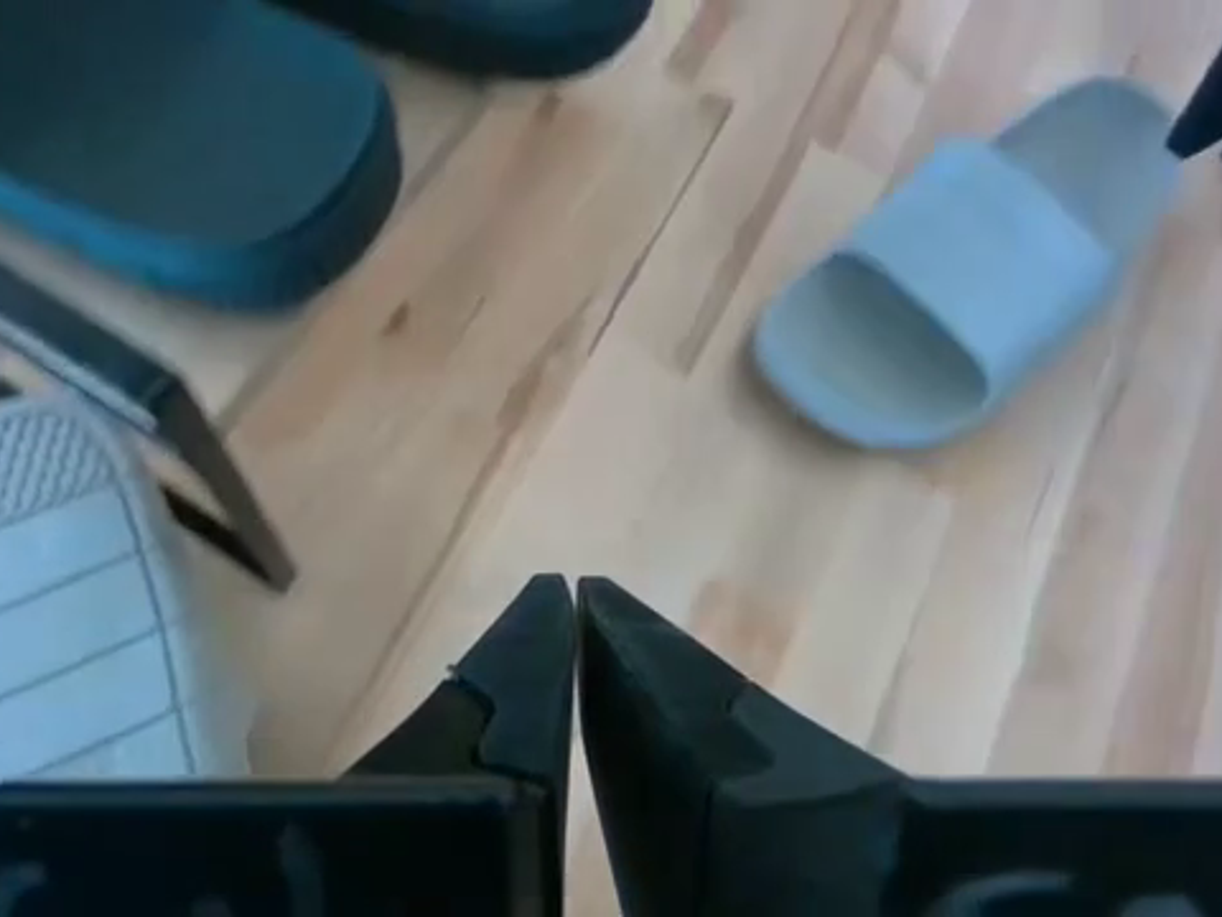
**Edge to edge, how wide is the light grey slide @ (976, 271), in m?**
Around 0.095 meters across.

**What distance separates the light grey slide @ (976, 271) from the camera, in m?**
0.339 meters from the camera.

